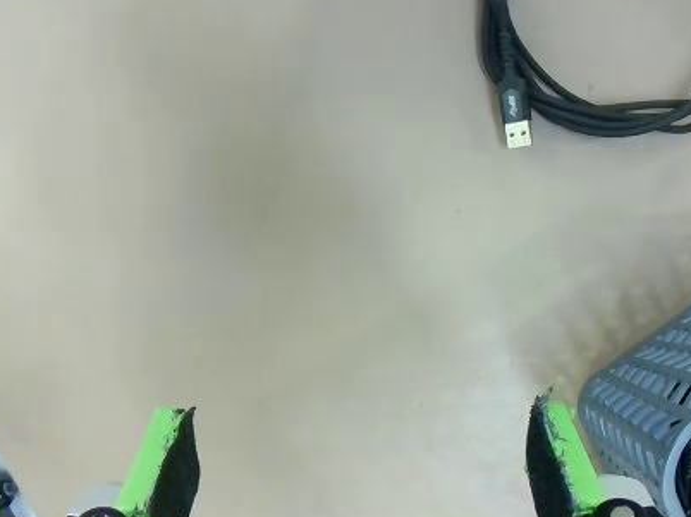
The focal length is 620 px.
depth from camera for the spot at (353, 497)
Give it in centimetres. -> 30.9
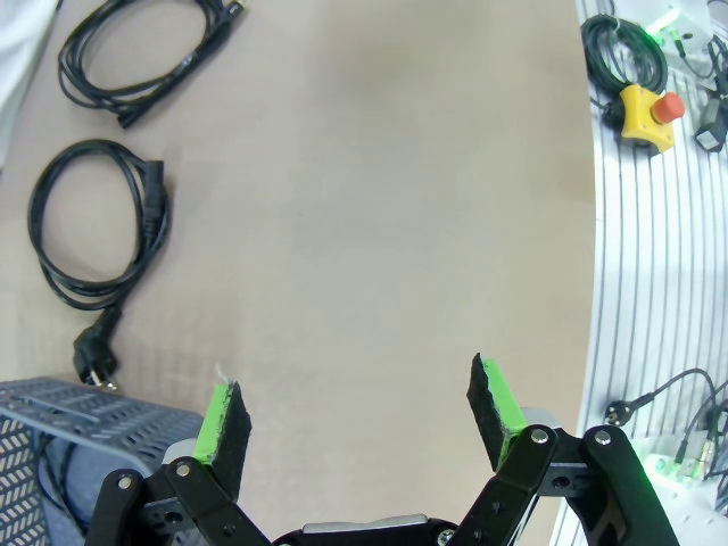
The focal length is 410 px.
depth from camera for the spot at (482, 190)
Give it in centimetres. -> 32.4
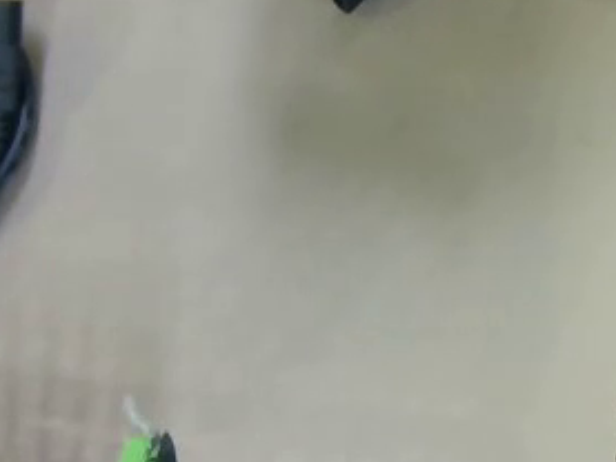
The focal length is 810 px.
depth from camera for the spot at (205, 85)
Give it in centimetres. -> 32.5
